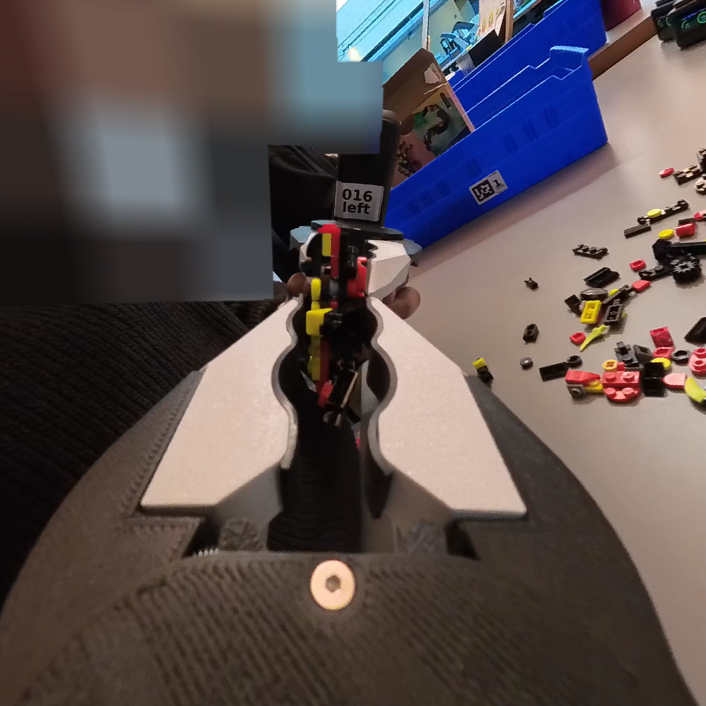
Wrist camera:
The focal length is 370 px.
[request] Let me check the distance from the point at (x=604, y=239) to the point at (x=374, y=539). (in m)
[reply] 0.295 m
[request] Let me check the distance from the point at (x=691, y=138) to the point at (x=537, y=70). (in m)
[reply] 0.319 m
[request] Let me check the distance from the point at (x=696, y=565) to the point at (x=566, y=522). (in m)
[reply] 0.126 m
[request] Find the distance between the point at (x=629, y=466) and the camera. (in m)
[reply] 0.179 m
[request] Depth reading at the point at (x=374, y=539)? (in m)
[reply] 0.236 m
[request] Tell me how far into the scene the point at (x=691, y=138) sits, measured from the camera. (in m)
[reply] 0.334 m
